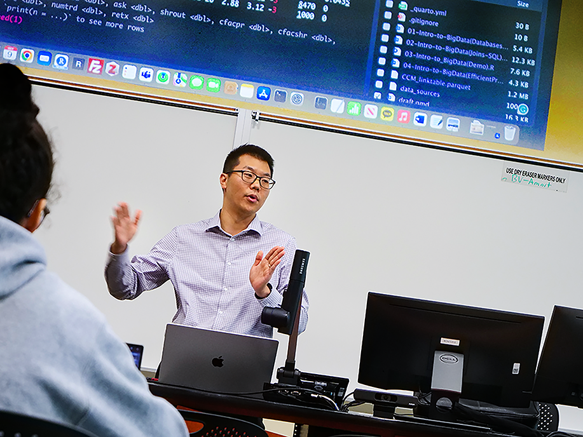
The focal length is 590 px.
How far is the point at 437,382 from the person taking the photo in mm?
1883

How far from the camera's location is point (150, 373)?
2.62m

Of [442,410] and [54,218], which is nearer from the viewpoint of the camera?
[442,410]

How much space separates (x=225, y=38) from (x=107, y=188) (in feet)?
3.34

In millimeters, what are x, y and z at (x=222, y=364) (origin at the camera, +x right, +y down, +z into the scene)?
(-215, 454, 1831)

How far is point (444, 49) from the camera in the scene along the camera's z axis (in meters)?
3.23

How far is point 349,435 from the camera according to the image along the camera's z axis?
1.56 meters

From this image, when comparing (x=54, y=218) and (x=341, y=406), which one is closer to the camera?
(x=341, y=406)

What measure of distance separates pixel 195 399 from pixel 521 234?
7.00ft

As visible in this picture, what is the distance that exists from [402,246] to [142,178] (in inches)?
55.2

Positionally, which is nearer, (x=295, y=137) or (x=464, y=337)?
(x=464, y=337)

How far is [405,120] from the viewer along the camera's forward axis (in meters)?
3.19

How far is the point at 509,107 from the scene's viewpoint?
10.6 ft

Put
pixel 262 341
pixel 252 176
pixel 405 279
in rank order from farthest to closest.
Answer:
1. pixel 405 279
2. pixel 252 176
3. pixel 262 341

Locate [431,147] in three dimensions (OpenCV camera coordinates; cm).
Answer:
(75, -38, 317)

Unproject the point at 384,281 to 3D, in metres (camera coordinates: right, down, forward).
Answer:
(0.49, 0.33, 3.08)

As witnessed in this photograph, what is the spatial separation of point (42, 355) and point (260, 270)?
1.53m

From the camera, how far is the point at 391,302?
192 centimetres

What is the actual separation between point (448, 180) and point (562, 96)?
2.72 ft

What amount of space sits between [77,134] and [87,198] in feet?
1.11

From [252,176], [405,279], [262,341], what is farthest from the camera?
[405,279]

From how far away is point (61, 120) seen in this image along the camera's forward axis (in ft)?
10.0

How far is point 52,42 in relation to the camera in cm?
313
